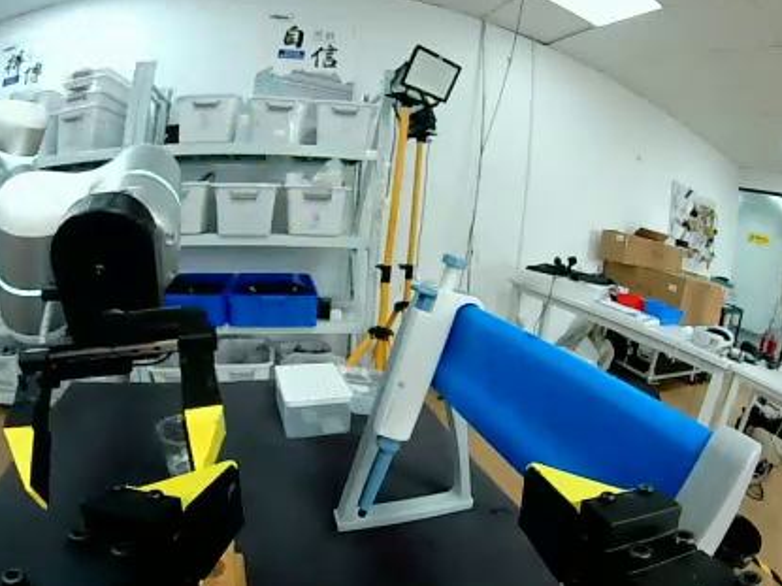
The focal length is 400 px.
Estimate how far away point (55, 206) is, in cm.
26.1
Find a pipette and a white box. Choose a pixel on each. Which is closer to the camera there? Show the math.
Pipette: pixel (389, 402), depth ≈ 29.3 cm
White box: pixel (321, 398), depth ≈ 57.1 cm
Comparison: 29.3 < 57.1
Closer: pipette
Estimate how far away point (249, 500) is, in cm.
42.6
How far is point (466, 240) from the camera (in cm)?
261.3
